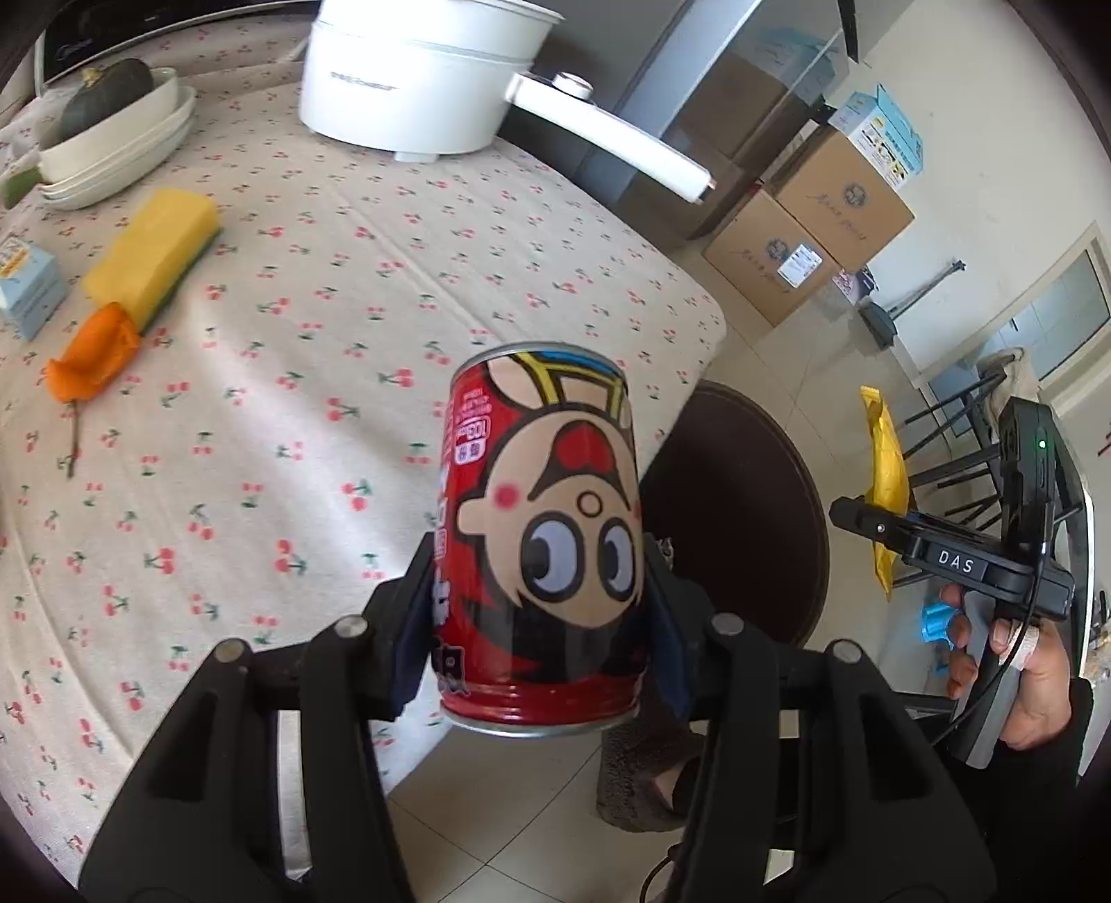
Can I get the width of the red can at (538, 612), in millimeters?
47 mm
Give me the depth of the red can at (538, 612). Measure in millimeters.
78 mm
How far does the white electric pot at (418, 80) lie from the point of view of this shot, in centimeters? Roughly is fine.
24 cm
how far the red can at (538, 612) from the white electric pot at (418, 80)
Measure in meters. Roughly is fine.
0.37 m
